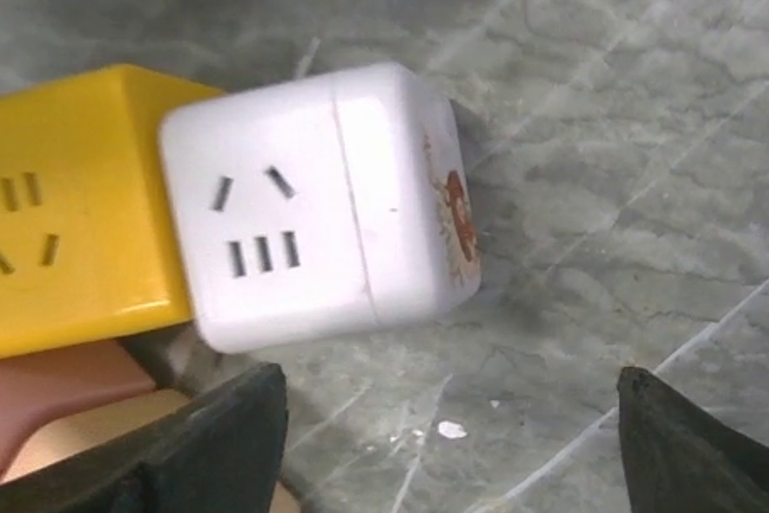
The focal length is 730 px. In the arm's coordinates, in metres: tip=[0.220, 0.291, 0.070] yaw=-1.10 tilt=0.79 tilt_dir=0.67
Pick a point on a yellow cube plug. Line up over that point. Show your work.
Yellow cube plug: pixel (36, 162)
Where the gripper would land: (502, 334)
Offset right in the picture ≈ -0.094 m
Offset up in the picture ≈ 0.047 m
Picture right, in the arm's axes = (cos(yaw), sin(yaw)) = (cos(-1.10), sin(-1.10)) = (0.454, -0.891)
Picture up, in the arm's axes = (-sin(yaw), cos(yaw)) = (0.891, 0.454)
Move = offset right × picture right + offset up × picture up = -0.094 × (0.454, -0.891) + 0.047 × (0.891, 0.454) = (-0.001, 0.105) m
Target = tip + move = (0.220, 0.291) + (-0.001, 0.105) = (0.219, 0.396) m
Distance to move = √((-0.001)² + 0.105²) = 0.105 m
Already lined up (within 0.02 m)? 0.105 ≥ 0.02, so no
